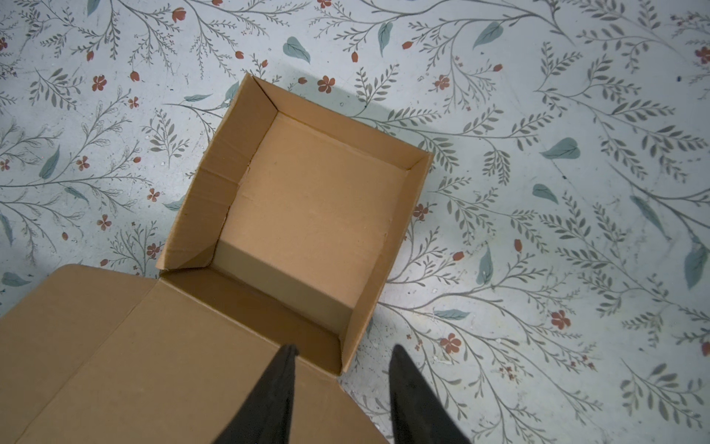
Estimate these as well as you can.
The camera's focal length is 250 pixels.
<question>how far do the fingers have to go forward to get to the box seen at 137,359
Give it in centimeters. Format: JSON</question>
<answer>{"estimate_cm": 2.9}</answer>
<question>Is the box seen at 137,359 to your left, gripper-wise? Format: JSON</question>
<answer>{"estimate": true}</answer>
